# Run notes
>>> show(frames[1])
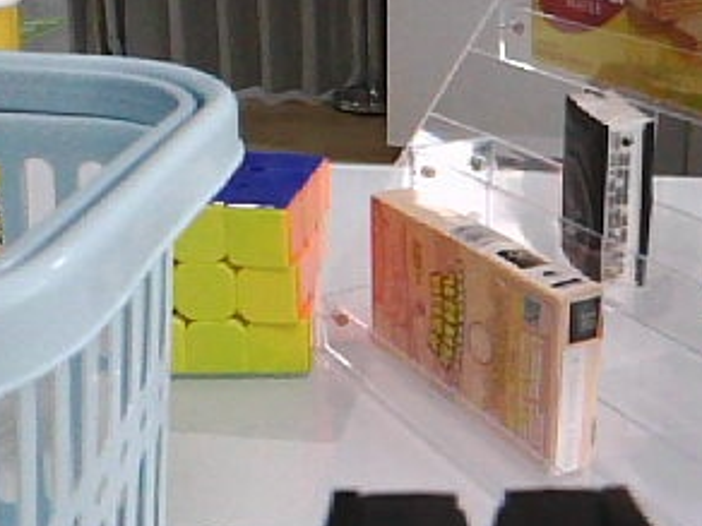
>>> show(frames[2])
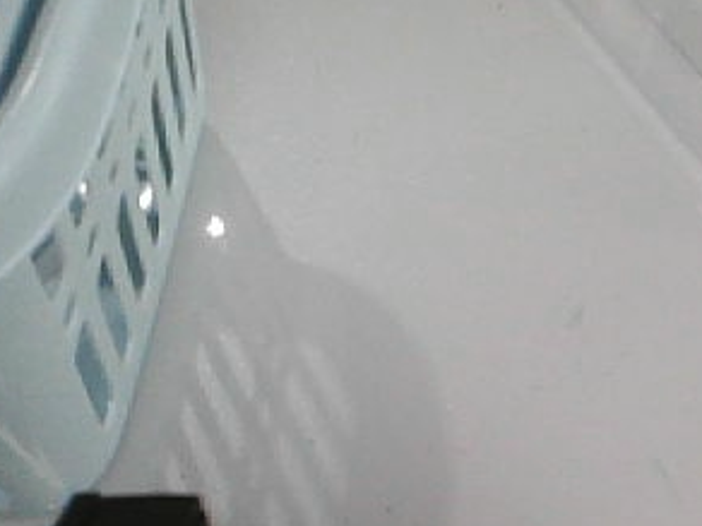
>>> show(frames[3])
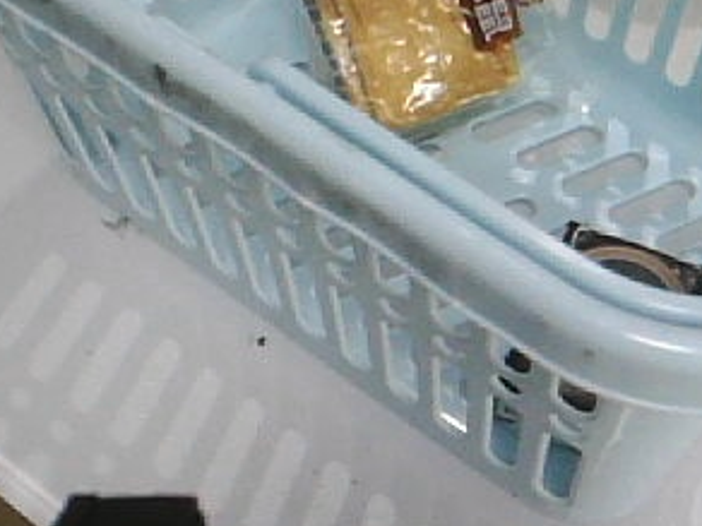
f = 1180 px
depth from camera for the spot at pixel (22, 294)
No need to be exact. roughly 17 inches
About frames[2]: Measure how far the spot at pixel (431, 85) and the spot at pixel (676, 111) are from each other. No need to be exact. roughly 4 inches
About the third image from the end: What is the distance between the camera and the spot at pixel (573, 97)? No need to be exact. roughly 20 inches
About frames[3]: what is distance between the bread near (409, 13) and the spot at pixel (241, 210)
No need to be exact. roughly 5 inches
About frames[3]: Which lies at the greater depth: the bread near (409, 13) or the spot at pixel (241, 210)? the bread near (409, 13)
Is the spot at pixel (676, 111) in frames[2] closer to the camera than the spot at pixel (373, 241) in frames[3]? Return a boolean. false
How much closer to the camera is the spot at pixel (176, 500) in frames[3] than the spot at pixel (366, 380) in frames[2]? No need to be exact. 11 inches
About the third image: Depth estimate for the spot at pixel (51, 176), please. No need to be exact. roughly 19 inches
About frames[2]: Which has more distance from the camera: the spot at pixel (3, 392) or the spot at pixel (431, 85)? the spot at pixel (431, 85)
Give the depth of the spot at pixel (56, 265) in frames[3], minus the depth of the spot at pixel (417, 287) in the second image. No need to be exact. 2 inches
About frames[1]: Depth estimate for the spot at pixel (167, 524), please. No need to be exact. roughly 19 inches
